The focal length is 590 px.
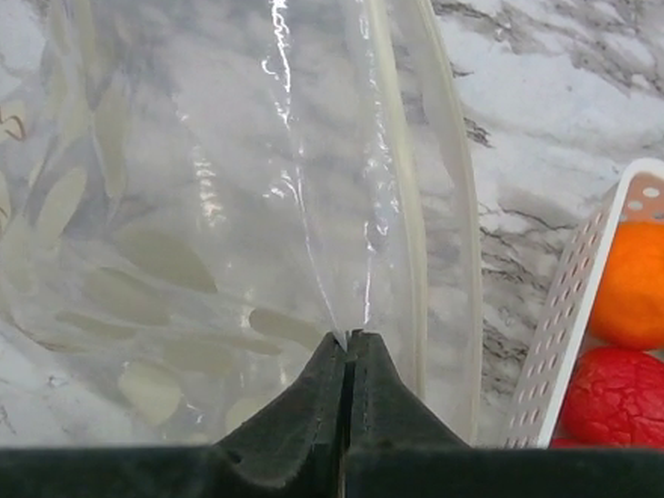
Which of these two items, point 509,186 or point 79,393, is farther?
point 509,186

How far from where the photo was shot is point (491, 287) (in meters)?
0.36

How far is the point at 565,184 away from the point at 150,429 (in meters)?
0.30

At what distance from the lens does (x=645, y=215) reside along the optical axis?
0.32 m

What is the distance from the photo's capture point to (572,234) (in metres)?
0.36

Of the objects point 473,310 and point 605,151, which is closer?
point 473,310

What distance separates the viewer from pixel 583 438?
29.0cm

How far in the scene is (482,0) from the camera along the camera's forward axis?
1.419 ft

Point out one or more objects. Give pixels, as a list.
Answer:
- white tray (572, 298)
- bag (198, 177)

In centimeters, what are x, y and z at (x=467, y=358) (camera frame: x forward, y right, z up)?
(34.1, 7.9, -6.4)

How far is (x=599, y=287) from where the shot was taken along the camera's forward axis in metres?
0.30

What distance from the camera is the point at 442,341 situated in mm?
345

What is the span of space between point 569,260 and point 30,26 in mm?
366

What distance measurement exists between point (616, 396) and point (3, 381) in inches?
12.45

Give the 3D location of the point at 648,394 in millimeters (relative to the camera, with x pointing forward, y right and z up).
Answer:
(280, 158, -73)

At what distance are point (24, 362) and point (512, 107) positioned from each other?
0.34m

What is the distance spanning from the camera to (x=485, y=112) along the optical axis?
40.1cm

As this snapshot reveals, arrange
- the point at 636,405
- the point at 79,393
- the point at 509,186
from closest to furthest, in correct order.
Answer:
1. the point at 636,405
2. the point at 79,393
3. the point at 509,186
